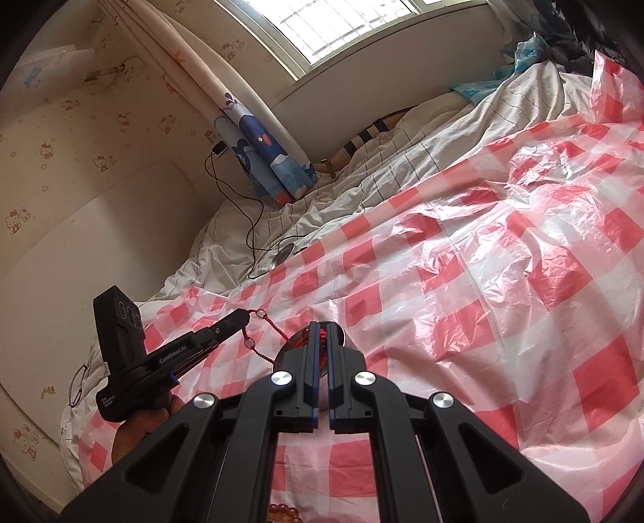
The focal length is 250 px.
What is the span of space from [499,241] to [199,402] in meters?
0.31

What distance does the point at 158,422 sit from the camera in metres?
0.14

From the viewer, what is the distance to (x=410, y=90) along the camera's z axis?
0.74 metres

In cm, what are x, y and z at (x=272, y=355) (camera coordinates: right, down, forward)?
(-7.6, 13.0, 35.3)

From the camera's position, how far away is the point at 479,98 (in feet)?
1.70

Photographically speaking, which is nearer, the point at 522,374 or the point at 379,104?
the point at 522,374

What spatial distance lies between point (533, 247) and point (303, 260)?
445 mm

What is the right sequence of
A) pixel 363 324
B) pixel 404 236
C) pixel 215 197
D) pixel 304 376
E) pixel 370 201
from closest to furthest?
pixel 304 376, pixel 363 324, pixel 404 236, pixel 370 201, pixel 215 197

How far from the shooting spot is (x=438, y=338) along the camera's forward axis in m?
0.20

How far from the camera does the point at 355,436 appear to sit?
186mm

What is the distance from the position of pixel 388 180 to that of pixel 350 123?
1.531ft

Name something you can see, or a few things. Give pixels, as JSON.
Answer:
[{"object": "bowl", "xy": [291, 347]}]

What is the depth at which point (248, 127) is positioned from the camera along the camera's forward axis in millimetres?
753

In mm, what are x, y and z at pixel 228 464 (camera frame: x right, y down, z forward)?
(-23, 47, 42)

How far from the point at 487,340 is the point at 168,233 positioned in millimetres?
1163

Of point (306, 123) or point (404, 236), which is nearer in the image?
point (404, 236)

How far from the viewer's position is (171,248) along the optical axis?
935 mm

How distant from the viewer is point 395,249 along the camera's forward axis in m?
0.38
